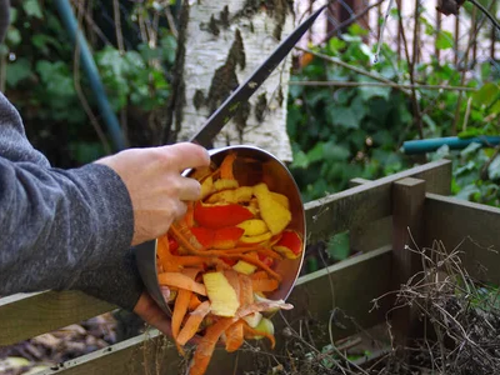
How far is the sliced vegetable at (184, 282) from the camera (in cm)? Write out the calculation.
Opposite edges: (157, 278), (205, 288)
Physical span ≈ 8.9 cm
Span in the image = √((205 - 157)² + (288 - 278)²) = 49 px
Focal length ≈ 1000 px
Depth = focal length · physical span / span in the image = 1000 · 8.9 / 49 = 181.6 cm
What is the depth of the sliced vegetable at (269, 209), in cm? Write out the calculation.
Opposite edges: (263, 183), (280, 233)
Physical span ≈ 10.2 cm
Span in the image = √((280 - 263)² + (233 - 183)²) = 53 px
Depth = focal length · physical span / span in the image = 1000 · 10.2 / 53 = 192.5 cm
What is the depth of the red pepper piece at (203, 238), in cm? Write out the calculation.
Opposite edges: (190, 231), (214, 231)
Physical span ≈ 4.4 cm
Span in the image = 214 - 190 = 24 px
Depth = focal length · physical span / span in the image = 1000 · 4.4 / 24 = 183.3 cm
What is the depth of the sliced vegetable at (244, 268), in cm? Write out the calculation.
Opposite edges: (235, 264), (254, 272)
Physical span ≈ 4.0 cm
Span in the image = √((254 - 235)² + (272 - 264)²) = 21 px
Depth = focal length · physical span / span in the image = 1000 · 4.0 / 21 = 190.5 cm
